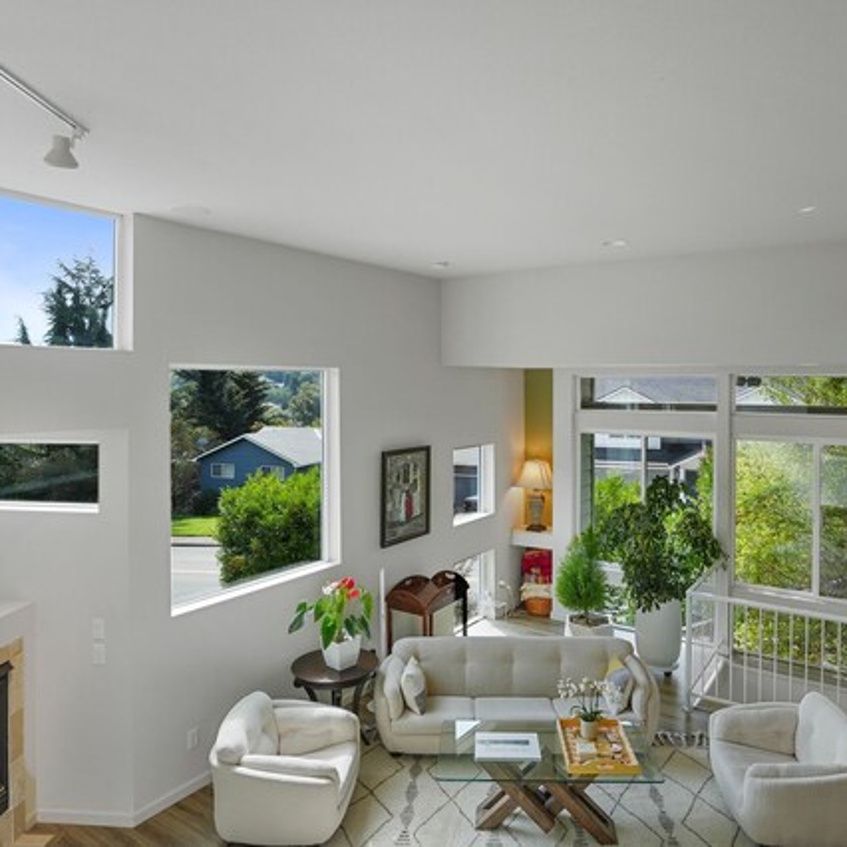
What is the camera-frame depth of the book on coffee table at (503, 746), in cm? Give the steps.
Edges: (473, 746), (541, 748)
True span across the view: about 38.2 cm
Span in the image = sqrt((541 - 473)^2 + (748 - 746)^2) = 68 px
Focal length: about 740 px
Distance = focal length * true span / span in the image = 740 * 38.2 / 68 = 415.7 cm
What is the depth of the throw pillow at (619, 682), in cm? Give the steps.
Edges: (613, 657), (624, 712)
True span across the view: about 37.5 cm
Span in the image = sqrt((624 - 613)^2 + (712 - 657)^2) = 56 px
Distance = focal length * true span / span in the image = 740 * 37.5 / 56 = 495.5 cm
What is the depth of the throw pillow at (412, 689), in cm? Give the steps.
Edges: (414, 656), (414, 713)
True span across the view: about 37.7 cm
Span in the image = 713 - 656 = 57 px
Distance = focal length * true span / span in the image = 740 * 37.7 / 57 = 489.4 cm
